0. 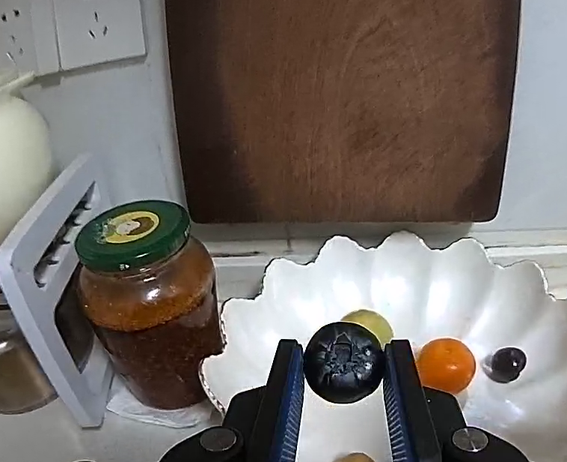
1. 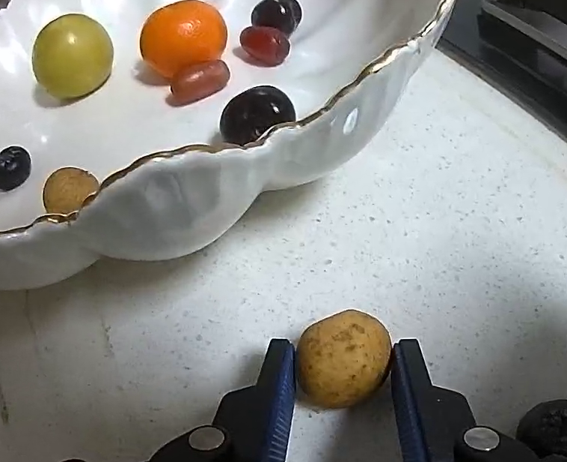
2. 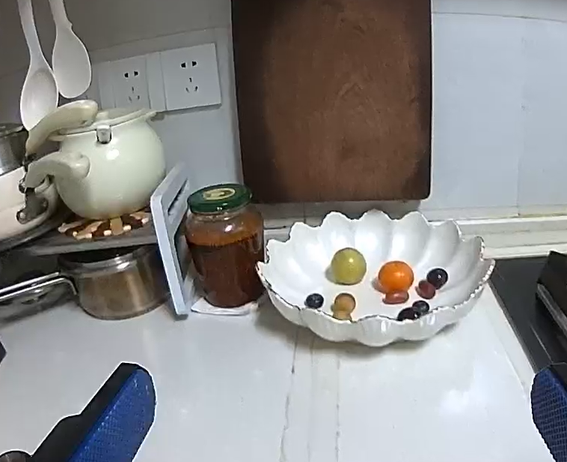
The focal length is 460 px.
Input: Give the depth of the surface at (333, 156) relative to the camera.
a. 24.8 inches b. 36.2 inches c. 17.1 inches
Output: a. 24.8 inches
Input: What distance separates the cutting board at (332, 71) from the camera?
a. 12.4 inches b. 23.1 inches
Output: b. 23.1 inches
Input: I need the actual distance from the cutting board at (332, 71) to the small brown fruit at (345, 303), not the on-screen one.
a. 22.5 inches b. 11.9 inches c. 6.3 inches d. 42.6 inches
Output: b. 11.9 inches
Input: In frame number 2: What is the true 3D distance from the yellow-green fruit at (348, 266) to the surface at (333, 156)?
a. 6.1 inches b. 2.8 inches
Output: a. 6.1 inches
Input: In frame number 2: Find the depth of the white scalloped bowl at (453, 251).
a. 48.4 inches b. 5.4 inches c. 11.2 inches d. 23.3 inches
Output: d. 23.3 inches
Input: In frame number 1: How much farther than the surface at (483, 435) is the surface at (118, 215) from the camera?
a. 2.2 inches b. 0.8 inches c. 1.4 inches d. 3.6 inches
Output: b. 0.8 inches
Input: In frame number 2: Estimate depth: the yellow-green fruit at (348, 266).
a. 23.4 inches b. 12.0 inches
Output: a. 23.4 inches
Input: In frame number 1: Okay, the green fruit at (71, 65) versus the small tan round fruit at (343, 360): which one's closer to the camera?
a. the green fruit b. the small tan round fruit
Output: b. the small tan round fruit
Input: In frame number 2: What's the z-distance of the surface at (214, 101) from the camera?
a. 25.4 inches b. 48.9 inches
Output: a. 25.4 inches
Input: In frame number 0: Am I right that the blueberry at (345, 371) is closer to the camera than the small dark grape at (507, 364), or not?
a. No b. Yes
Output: b. Yes
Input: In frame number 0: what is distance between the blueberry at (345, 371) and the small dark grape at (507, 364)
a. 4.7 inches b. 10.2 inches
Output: b. 10.2 inches
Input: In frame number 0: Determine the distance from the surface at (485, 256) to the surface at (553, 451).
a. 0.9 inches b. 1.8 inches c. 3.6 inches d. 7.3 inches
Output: d. 7.3 inches
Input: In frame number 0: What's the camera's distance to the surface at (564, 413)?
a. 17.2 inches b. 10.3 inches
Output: b. 10.3 inches
